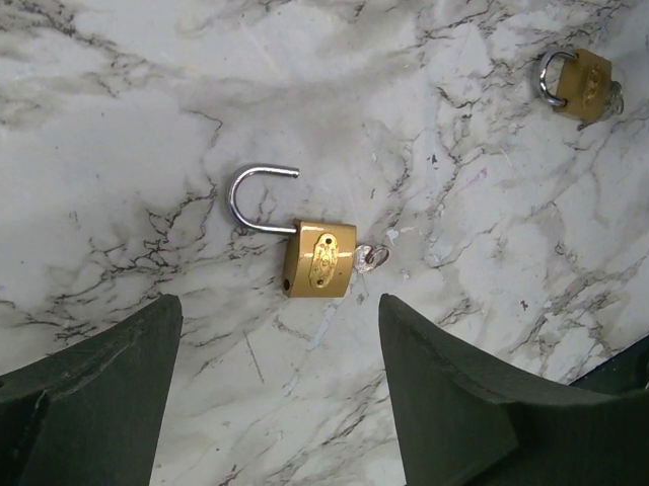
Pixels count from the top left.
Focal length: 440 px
Input: Which of these is closer to the viewer: the surface at [227, 378] or the surface at [602, 39]?
Output: The surface at [227, 378]
Input: How much is the distance from the key at [370, 256] to the brass padlock at [319, 258]?
Output: 3.9 centimetres
Input: Say which is nearer to the lens: the key at [370, 256] or the surface at [65, 385].
Output: The surface at [65, 385]
Input: Quick one: depth of the brass padlock at [319, 258]?
Output: 20.5 centimetres
Input: I'd like the distance from the camera to the surface at [382, 408].
Output: 26.6 centimetres
Input: Depth reading at the surface at [2, 370]?
Output: 16.2 centimetres
Input: At what distance from the camera does the surface at [107, 370] appear?
Output: 8.6 centimetres
